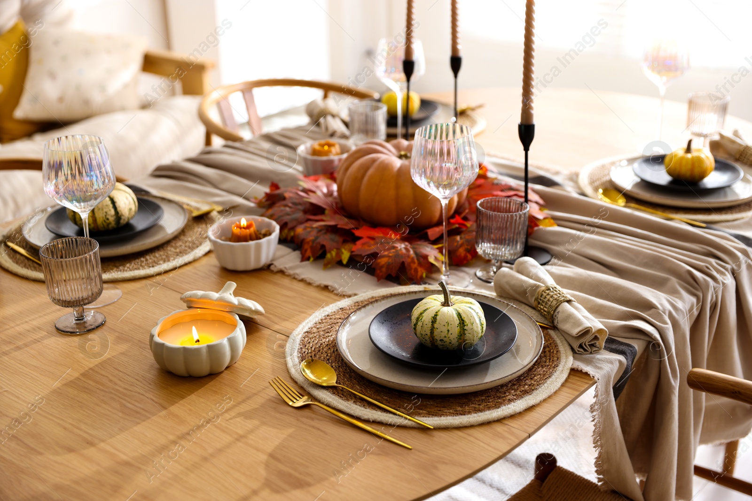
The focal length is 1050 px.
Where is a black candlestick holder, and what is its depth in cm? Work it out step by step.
Pixel: (526, 144)
Opposite edges: (524, 123), (537, 263)
Apparent size = sqrt((537 - 524)^2 + (263 - 123)^2) = 141 px
True size ≈ 21.7 cm
Distance = focal length * true size / apparent size = 1050 * 21.7 / 141 = 161.6 cm
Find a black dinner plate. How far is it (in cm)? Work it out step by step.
Pixel: (426, 357)
Opposite edges: (368, 335), (514, 342)
Apparent size = sqrt((514 - 368)^2 + (342 - 335)^2) = 146 px
True size ≈ 18.8 cm
Distance = focal length * true size / apparent size = 1050 * 18.8 / 146 = 135.2 cm
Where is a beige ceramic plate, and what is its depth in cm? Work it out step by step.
Pixel: (436, 377)
Opposite edges: (337, 347), (538, 354)
Apparent size = sqrt((538 - 337)^2 + (354 - 347)^2) = 201 px
True size ≈ 25.4 cm
Distance = focal length * true size / apparent size = 1050 * 25.4 / 201 = 132.7 cm
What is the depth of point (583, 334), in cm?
135.5
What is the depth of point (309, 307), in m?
1.503
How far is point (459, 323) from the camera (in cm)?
130.6
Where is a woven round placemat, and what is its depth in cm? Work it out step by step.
Pixel: (421, 405)
Opposite edges: (288, 360), (556, 389)
Apparent size = sqrt((556 - 288)^2 + (389 - 360)^2) = 270 px
True size ≈ 33.3 cm
Distance = focal length * true size / apparent size = 1050 * 33.3 / 270 = 129.5 cm
